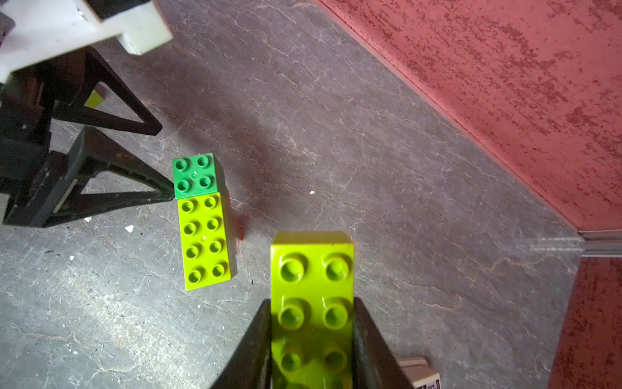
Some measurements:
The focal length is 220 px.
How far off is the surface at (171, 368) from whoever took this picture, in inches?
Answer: About 9.8 inches.
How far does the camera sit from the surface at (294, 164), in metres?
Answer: About 0.338 metres.
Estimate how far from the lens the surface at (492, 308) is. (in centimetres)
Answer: About 34.4 centimetres.
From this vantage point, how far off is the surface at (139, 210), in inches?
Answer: About 11.1 inches.
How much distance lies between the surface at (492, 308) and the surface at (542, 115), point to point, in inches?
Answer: About 11.6 inches.
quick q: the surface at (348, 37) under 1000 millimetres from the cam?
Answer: Yes.
